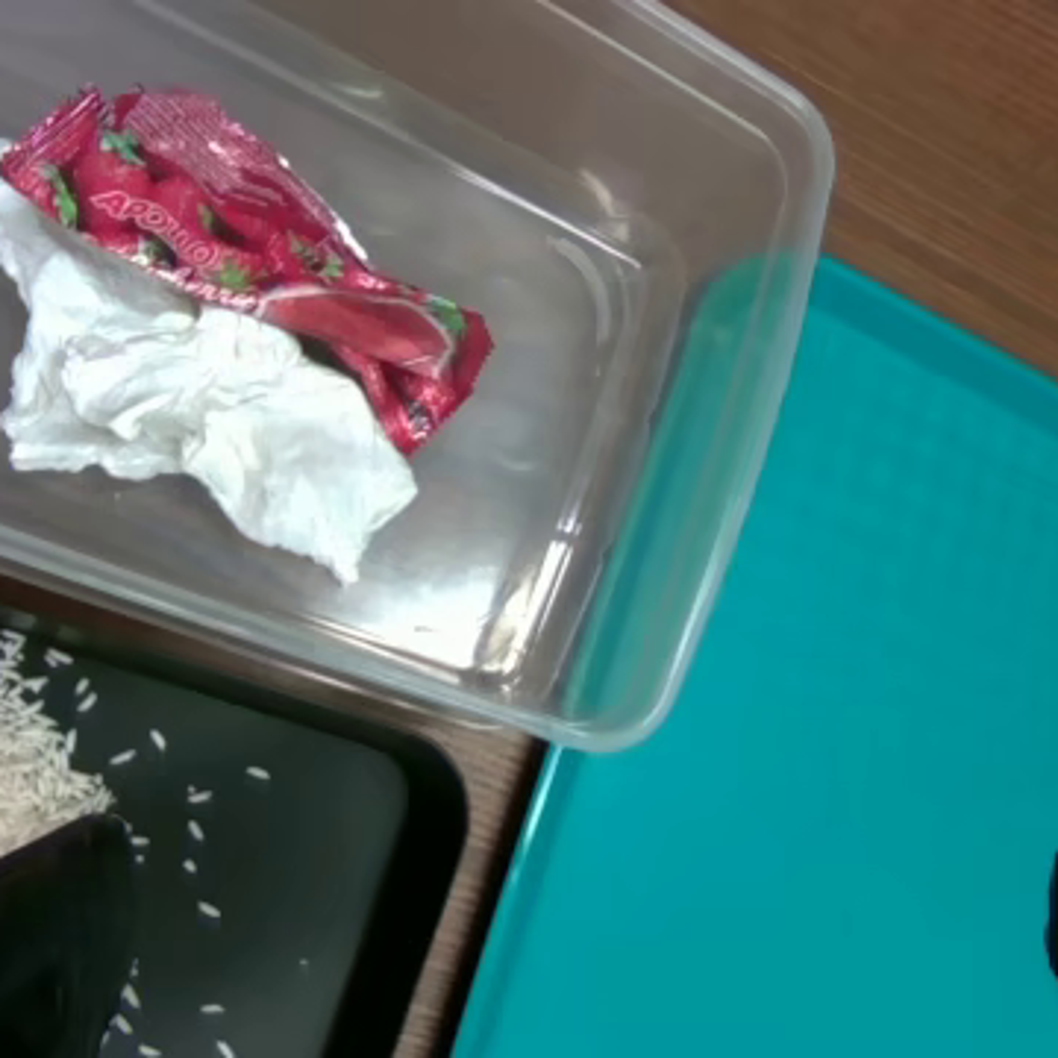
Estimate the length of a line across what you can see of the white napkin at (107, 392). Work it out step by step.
Actual size ≈ 5.7 cm
Endpoints: (55, 469), (177, 291)
Size in pixels = sqrt((177 - 55)^2 + (469 - 291)^2) = 216 px
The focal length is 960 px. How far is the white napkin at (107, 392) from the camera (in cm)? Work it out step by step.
Depth = focal length * actual size / size in pixels = 960 * 5.7 / 216 = 25.3 cm
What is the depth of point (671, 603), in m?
0.24
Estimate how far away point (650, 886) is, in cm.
32.8
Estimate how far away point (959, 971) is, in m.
0.37
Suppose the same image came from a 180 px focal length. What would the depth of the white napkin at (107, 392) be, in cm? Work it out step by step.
Depth = focal length * actual size / size in pixels = 180 * 5.7 / 216 = 4.8 cm
